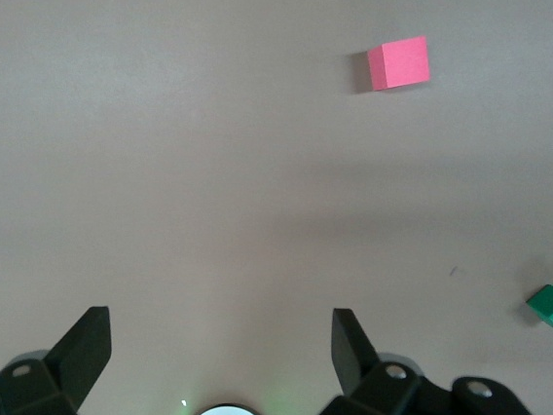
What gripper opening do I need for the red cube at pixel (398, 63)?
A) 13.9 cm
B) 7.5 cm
B
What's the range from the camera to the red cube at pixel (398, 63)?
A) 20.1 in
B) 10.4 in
A
